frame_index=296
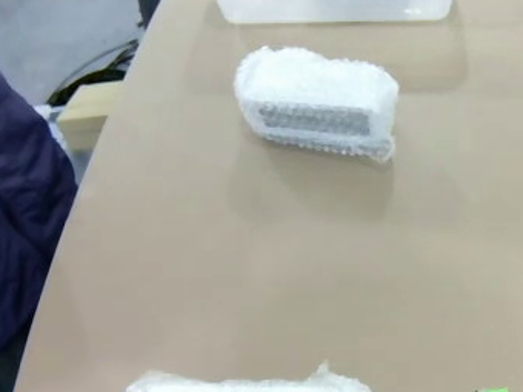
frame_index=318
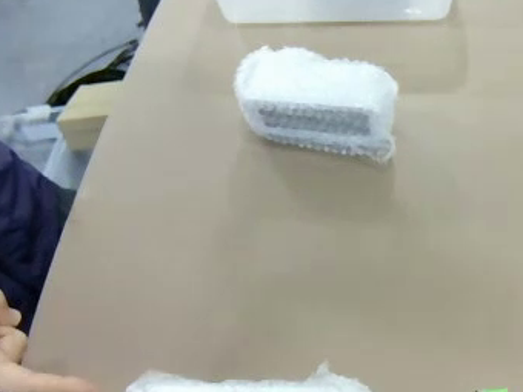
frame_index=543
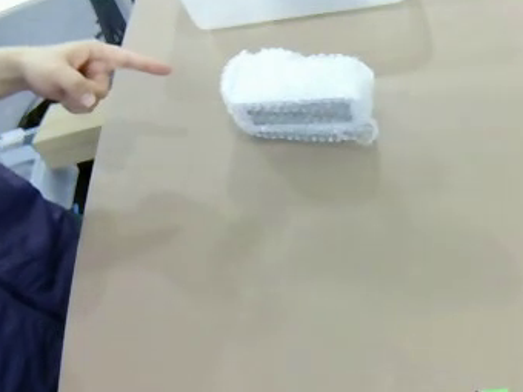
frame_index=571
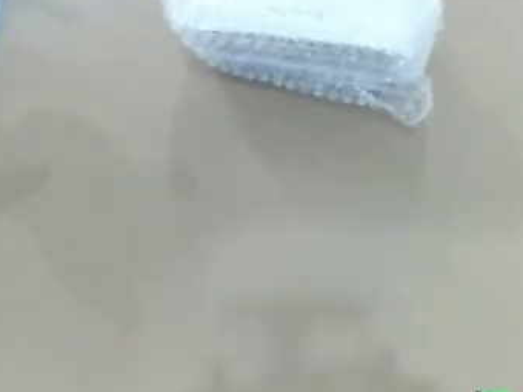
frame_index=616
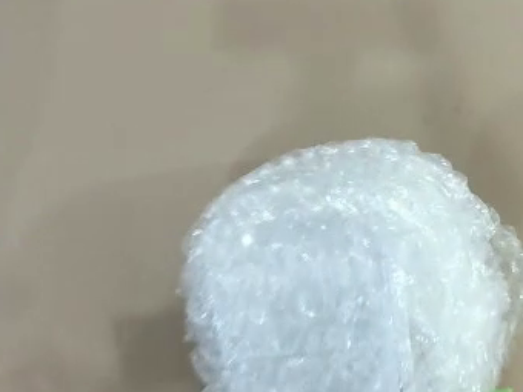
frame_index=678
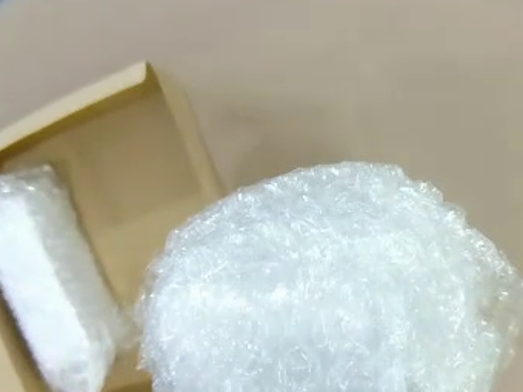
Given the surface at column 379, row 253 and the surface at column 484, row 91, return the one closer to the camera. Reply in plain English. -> For the surface at column 379, row 253 versus the surface at column 484, row 91, closer to the camera is the surface at column 379, row 253.
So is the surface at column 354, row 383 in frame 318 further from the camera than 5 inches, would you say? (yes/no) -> Yes
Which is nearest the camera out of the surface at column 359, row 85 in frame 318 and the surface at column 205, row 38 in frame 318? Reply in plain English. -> Of the surface at column 359, row 85 in frame 318 and the surface at column 205, row 38 in frame 318, the camera is closer to the surface at column 359, row 85 in frame 318.
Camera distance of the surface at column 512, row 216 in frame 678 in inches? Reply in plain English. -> The depth of the surface at column 512, row 216 in frame 678 is 17.0 inches.
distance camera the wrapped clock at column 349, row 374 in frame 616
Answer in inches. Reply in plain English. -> The estimated depth of the wrapped clock at column 349, row 374 in frame 616 from the camera is 4.4 inches.
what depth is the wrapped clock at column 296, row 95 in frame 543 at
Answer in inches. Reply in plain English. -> Along the camera's viewing axis, the wrapped clock at column 296, row 95 in frame 543 is 21.7 inches out.
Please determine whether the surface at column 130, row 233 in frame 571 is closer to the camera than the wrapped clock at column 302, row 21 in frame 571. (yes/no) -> No
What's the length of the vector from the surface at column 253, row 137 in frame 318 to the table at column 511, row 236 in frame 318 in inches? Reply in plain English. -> Between the surface at column 253, row 137 in frame 318 and the table at column 511, row 236 in frame 318, the distance is 11.1 inches.
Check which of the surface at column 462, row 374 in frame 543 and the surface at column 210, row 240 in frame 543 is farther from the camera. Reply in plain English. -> Of the surface at column 462, row 374 in frame 543 and the surface at column 210, row 240 in frame 543, the one sitting further away is the surface at column 210, row 240 in frame 543.
